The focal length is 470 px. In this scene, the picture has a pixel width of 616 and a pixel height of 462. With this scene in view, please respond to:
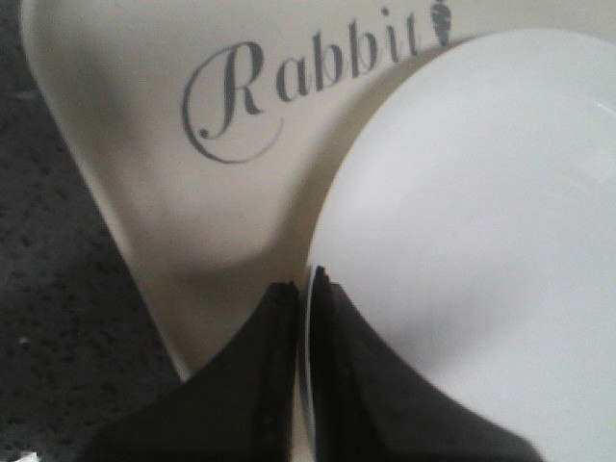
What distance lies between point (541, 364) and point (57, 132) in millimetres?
170

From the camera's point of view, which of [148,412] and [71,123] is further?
[71,123]

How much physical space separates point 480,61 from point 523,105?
0.024m

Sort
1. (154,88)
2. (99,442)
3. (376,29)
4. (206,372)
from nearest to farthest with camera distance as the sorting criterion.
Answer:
1. (99,442)
2. (206,372)
3. (154,88)
4. (376,29)

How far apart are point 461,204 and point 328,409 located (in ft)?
0.297

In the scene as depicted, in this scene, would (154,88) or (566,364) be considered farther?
(566,364)

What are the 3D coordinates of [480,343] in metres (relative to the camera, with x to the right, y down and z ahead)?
(0.057, 0.044, 0.158)

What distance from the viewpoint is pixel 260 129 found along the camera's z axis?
0.138 meters

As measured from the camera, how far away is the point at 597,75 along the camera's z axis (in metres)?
0.170

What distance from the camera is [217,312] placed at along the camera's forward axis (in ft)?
0.425

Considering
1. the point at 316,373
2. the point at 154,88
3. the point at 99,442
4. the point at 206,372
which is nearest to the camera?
the point at 99,442

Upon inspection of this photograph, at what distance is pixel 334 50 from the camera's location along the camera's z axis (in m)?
0.148

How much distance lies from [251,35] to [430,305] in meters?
0.101

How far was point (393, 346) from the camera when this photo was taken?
0.146 meters

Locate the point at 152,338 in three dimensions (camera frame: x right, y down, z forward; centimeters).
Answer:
(-4.1, 3.4, 12.6)

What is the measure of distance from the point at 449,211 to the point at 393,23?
0.212 feet

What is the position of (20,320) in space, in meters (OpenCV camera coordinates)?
(-0.071, 0.027, 0.117)

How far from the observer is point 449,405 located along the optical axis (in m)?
0.066

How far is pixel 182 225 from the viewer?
0.129 m

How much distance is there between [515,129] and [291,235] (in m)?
0.088

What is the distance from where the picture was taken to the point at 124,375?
12.3cm

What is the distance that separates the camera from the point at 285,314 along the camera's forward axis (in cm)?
10.2
